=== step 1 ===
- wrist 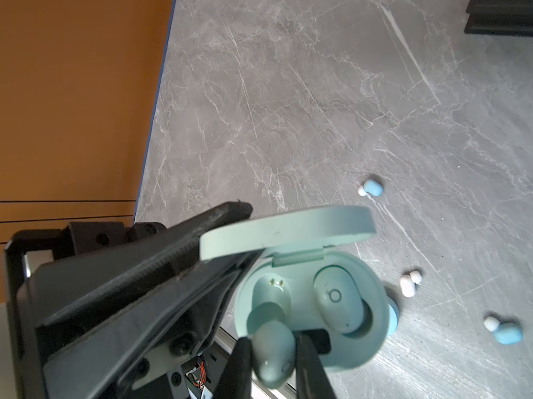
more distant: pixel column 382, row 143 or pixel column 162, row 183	pixel column 162, row 183
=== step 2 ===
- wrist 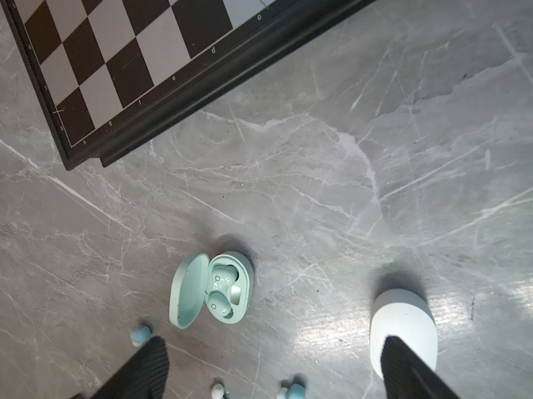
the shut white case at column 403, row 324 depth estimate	0.17 m
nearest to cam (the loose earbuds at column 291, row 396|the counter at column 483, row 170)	the counter
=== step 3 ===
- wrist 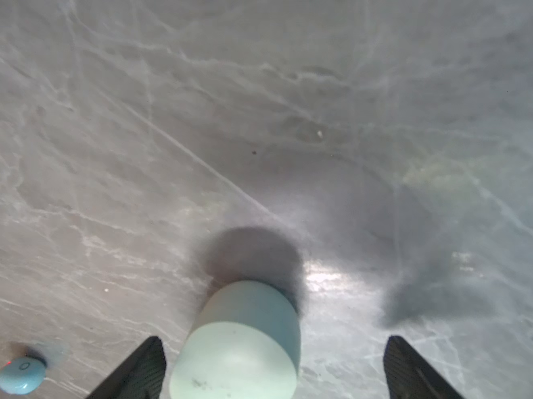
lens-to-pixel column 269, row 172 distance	0.09 m
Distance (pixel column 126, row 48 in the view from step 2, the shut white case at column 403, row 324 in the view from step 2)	0.26 m
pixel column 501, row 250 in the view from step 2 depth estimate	0.17 m
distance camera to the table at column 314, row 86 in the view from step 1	0.36 m
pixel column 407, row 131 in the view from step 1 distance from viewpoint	0.30 m
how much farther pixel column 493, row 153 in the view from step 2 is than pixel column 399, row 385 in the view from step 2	0.08 m
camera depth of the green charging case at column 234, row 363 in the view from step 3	0.09 m
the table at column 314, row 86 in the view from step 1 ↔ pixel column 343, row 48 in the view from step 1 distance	0.06 m
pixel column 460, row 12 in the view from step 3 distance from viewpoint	0.06 m
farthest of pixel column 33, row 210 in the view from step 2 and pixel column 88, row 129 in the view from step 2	pixel column 33, row 210 in the view from step 2
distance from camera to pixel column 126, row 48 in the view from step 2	0.20 m
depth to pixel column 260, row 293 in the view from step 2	0.24 m
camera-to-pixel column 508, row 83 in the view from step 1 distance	0.25 m
